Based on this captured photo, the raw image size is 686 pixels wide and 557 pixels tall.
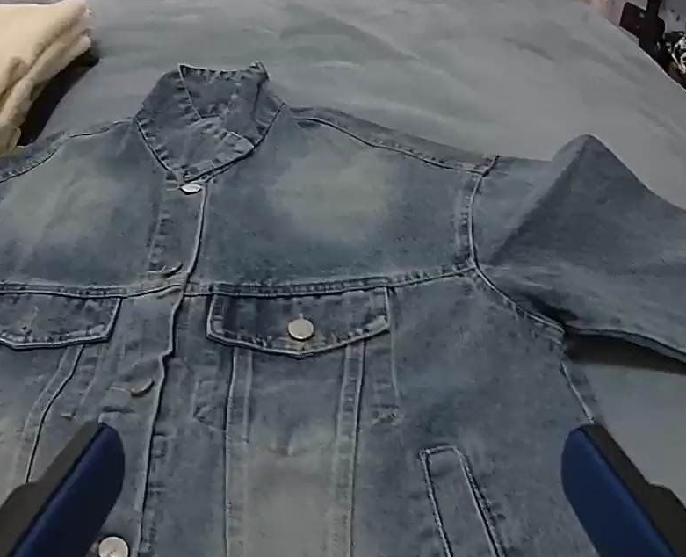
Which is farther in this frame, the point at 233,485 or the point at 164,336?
the point at 164,336

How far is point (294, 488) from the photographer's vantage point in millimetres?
277

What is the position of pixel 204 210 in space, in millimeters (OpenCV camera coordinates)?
(-115, -56, 434)

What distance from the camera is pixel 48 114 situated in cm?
55.9

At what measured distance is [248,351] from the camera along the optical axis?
0.344 m

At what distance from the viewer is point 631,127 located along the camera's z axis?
53.3cm

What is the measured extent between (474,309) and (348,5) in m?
0.571

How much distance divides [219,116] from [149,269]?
220 millimetres

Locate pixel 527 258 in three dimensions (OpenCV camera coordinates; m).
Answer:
(0.138, -0.015, 0.386)

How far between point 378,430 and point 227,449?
0.087 meters

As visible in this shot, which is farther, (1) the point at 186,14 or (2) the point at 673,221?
(1) the point at 186,14

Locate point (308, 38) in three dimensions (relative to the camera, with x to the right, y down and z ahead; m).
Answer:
(-0.045, -0.319, 0.662)

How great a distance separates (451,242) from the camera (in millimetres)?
410

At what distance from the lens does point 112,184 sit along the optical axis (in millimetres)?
461

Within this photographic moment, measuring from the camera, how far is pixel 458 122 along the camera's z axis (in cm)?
53.4

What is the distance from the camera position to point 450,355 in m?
0.338

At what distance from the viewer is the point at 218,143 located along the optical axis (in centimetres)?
50.1

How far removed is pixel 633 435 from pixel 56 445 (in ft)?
1.184

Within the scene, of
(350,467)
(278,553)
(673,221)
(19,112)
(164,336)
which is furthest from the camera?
(19,112)

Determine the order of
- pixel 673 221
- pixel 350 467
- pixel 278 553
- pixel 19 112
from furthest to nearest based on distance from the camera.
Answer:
pixel 19 112 > pixel 673 221 > pixel 350 467 > pixel 278 553

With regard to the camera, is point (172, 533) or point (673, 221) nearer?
point (172, 533)

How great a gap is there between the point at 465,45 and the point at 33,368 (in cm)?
62.2

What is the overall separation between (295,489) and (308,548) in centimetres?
3.4
